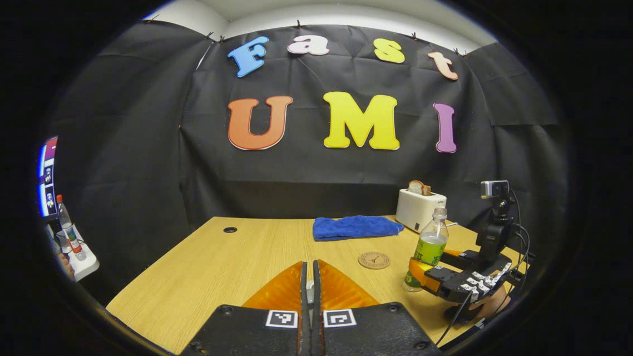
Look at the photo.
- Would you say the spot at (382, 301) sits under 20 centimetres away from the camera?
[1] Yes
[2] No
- [2] No
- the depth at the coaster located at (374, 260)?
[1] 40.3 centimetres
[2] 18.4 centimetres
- [1] 40.3 centimetres
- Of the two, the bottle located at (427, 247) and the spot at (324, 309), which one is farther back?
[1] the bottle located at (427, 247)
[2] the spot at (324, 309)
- [1] the bottle located at (427, 247)
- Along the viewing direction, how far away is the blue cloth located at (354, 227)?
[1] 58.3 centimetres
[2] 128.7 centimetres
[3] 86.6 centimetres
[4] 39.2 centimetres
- [1] 58.3 centimetres
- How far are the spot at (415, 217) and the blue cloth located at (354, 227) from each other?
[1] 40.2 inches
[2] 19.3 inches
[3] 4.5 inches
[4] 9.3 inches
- [4] 9.3 inches
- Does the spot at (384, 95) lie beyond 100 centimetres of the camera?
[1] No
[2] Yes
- [1] No
